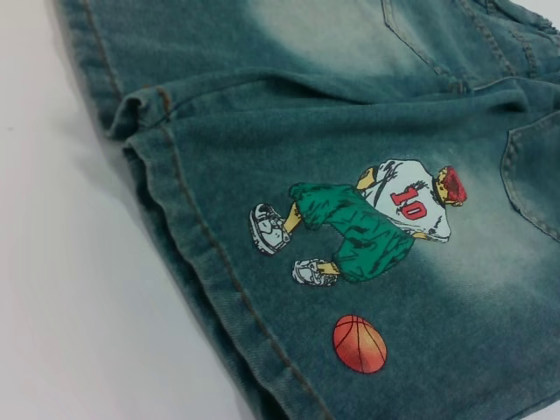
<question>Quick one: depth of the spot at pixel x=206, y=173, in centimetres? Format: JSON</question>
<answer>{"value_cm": 24}</answer>
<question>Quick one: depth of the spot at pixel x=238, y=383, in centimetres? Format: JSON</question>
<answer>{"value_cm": 21}</answer>
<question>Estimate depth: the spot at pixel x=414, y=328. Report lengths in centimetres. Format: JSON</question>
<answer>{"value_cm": 26}</answer>
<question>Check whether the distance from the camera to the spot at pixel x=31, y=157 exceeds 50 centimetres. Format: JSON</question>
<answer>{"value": false}</answer>
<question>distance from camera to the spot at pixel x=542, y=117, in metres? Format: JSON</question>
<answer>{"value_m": 0.43}</answer>
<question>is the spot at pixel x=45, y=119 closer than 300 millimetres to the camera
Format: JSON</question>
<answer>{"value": true}</answer>
